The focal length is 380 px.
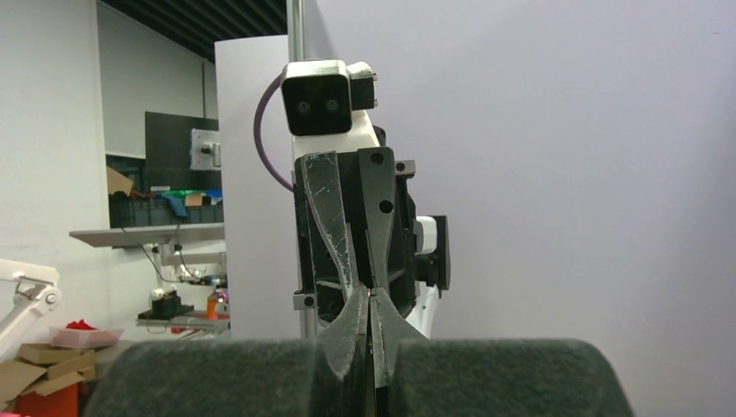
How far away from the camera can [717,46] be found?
635mm

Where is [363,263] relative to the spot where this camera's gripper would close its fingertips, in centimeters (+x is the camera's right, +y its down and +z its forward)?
(-0.4, -1.0, 4.8)

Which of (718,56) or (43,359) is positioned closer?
(718,56)

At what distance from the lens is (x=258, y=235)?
3.413ft

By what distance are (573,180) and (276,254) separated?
73.3 centimetres

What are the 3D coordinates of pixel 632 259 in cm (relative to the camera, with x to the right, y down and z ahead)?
(47.1, 8.5, 68.2)

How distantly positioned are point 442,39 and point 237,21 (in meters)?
3.310

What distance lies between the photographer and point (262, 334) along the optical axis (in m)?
1.053

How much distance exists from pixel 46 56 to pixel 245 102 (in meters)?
2.259

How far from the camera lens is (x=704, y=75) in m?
0.641

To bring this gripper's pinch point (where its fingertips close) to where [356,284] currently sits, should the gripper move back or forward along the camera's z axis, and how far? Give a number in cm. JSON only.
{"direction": "forward", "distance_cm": 3.1}

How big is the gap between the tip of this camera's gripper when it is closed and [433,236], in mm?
457

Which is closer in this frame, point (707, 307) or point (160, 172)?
point (707, 307)

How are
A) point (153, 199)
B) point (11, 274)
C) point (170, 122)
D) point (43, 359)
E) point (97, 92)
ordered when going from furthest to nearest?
point (153, 199)
point (97, 92)
point (43, 359)
point (170, 122)
point (11, 274)

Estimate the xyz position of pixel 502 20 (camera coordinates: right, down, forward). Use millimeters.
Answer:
(246, -371, 722)

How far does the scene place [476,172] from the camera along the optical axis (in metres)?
0.746

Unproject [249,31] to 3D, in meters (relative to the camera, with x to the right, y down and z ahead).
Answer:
(-1.193, -1.724, 3.564)

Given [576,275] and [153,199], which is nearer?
[576,275]

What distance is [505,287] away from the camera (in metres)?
0.740

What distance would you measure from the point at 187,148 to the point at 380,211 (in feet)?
3.621

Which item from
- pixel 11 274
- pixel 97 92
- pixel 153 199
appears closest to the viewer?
pixel 11 274

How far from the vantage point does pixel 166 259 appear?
1176mm

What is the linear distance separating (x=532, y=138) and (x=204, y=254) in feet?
3.342

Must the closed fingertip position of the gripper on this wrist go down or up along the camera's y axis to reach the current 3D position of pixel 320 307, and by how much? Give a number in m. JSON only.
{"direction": "down", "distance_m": 0.020}

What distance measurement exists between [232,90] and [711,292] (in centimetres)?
117.0

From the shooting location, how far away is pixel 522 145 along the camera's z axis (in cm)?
72.2

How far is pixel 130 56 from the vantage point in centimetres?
304.8
